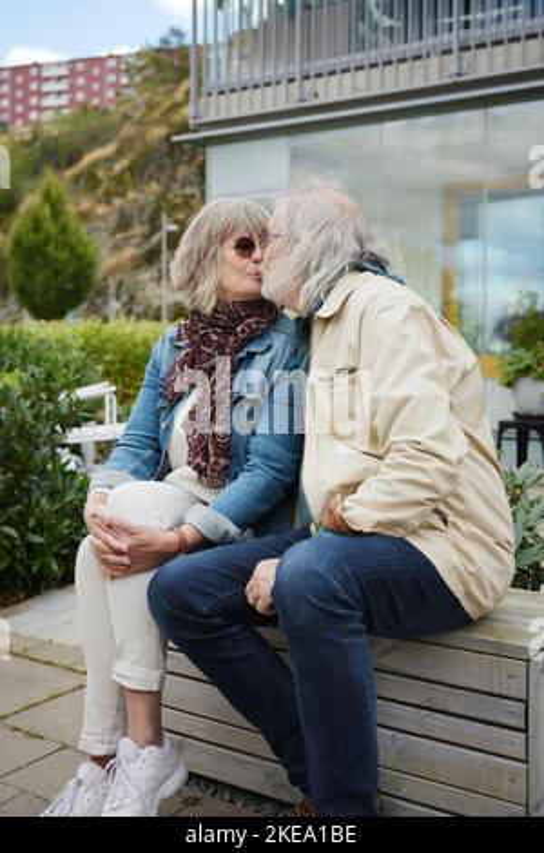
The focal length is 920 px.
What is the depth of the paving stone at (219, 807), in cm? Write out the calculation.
Edge pixels: (170, 811), (258, 814)
True size ≈ 19.6 cm
Size in the image = √((258 − 170)² + (814 − 811)²) = 88 px
Distance = focal length × true size ÷ size in the image = 920 × 19.6 ÷ 88 = 204.9 cm
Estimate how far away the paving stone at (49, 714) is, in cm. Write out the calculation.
Edge pixels: (6, 721), (81, 721)
True size ≈ 20.9 cm
Size in the image = 81 − 6 = 75 px
Distance = focal length × true size ÷ size in the image = 920 × 20.9 ÷ 75 = 256.4 cm
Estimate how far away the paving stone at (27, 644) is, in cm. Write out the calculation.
Edge pixels: (11, 639), (40, 646)
True size ≈ 10.5 cm
Size in the image = √((40 − 11)² + (646 − 639)²) = 30 px
Distance = focal length × true size ÷ size in the image = 920 × 10.5 ÷ 30 = 322.0 cm
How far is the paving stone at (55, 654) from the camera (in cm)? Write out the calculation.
Edge pixels: (28, 649), (82, 659)
True size ≈ 18.5 cm
Size in the image = √((82 − 28)² + (659 − 649)²) = 55 px
Distance = focal length × true size ÷ size in the image = 920 × 18.5 ÷ 55 = 309.5 cm
